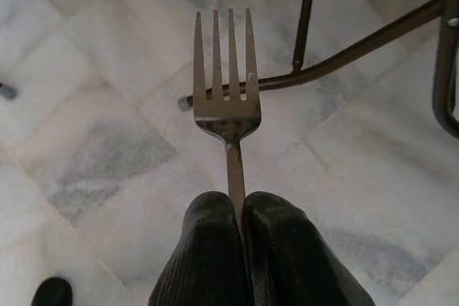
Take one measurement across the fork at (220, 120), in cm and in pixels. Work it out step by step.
Physical size ≈ 2.2 cm
Edge pixels: (196, 122), (260, 118)
Apparent size = √((260 - 196)² + (122 - 118)²) = 64 px
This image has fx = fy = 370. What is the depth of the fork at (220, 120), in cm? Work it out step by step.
Depth = focal length × physical size / apparent size = 370 × 2.2 / 64 = 12.7 cm
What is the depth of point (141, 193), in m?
0.699
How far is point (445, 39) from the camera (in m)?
0.410
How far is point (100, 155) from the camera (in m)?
0.725
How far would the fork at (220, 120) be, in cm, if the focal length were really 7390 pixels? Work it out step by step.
Depth = focal length × physical size / apparent size = 7390 × 2.2 / 64 = 254.0 cm
